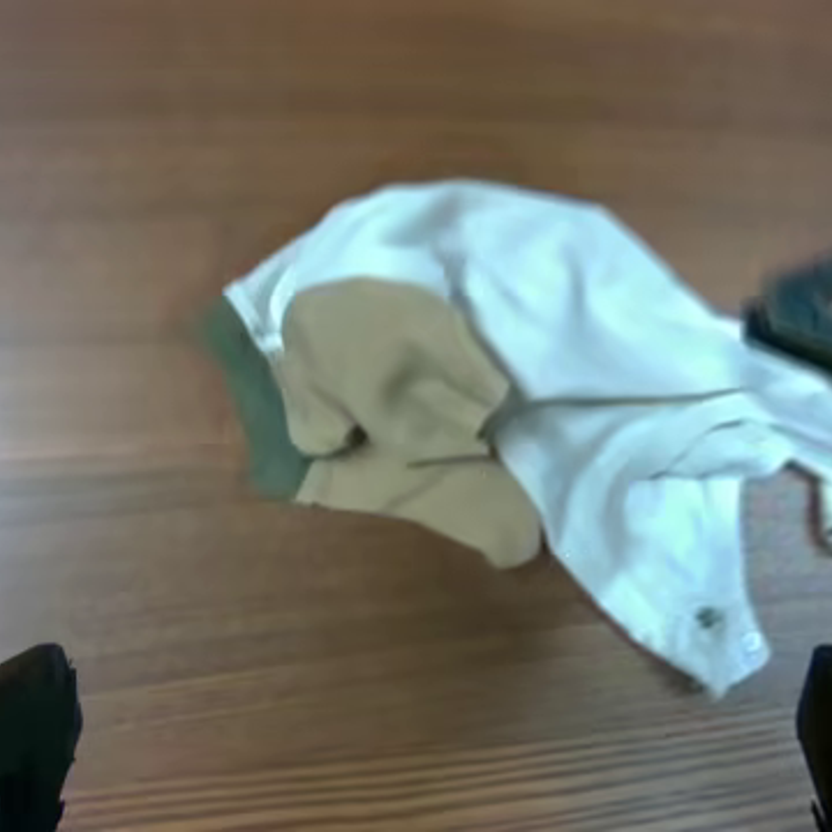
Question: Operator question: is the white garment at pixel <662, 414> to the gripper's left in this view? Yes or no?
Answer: no

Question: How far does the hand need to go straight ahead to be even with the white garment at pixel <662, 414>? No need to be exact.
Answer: roughly 24 cm

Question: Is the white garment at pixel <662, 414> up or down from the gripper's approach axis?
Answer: down

